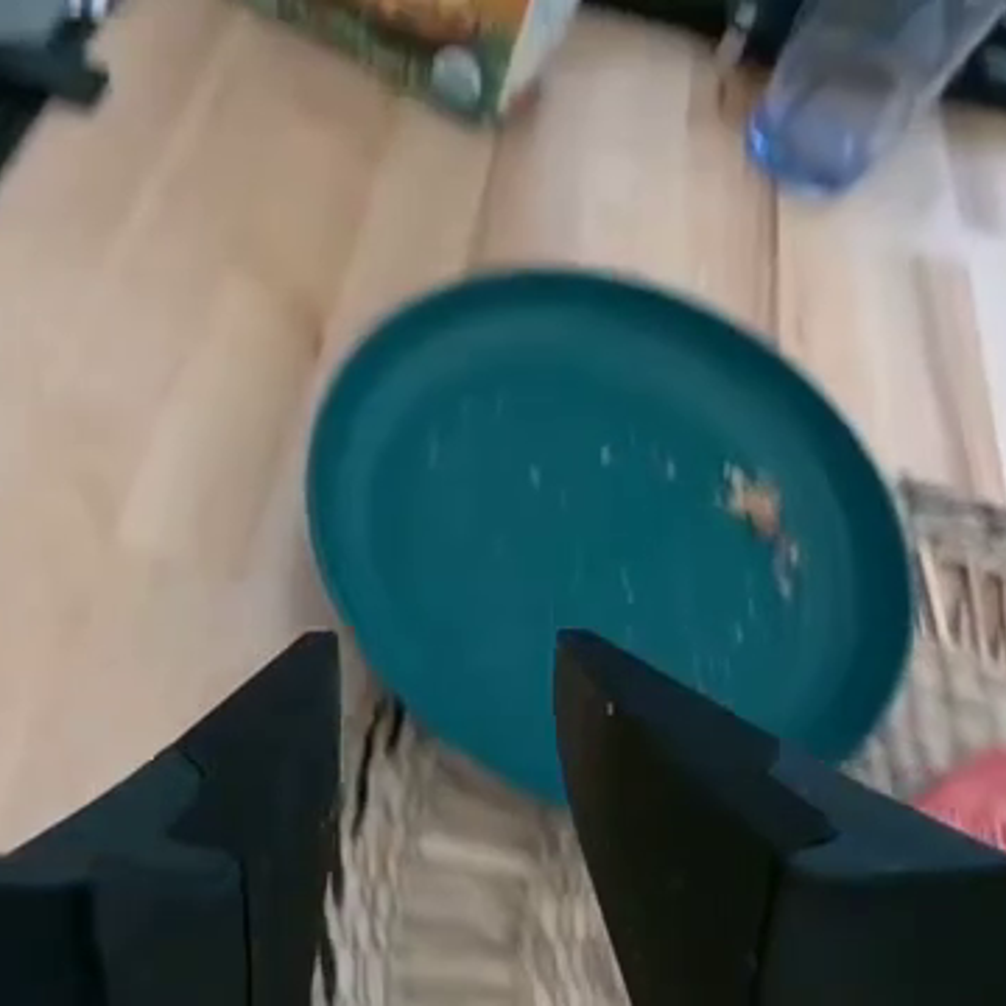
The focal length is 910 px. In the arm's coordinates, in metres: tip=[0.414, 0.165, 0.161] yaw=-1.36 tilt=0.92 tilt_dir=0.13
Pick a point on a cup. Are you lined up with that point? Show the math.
Cup: pixel (870, 60)
Where the gripper would land if lowered straight down: (345, 891)
Gap right in the picture ≈ 0.214 m
Gap up in the picture ≈ 0.325 m
Picture right, in the arm's axes = (cos(yaw), sin(yaw)) = (cos(-1.36), sin(-1.36)) = (0.209, -0.978)
Picture up, in the arm's axes = (-sin(yaw), cos(yaw)) = (0.978, 0.209)
Move = gap right × picture right + gap up × picture up = 0.214 × (0.209, -0.978) + 0.325 × (0.978, 0.209) = (0.363, -0.141) m
Goal = tip + move = (0.414, 0.165) + (0.363, -0.141) = (0.777, 0.024) m
Length of the move = √(0.363² + (-0.141)²) = 0.389 m
Lined up (within 0.02 m)? 0.389 ≥ 0.02, so no
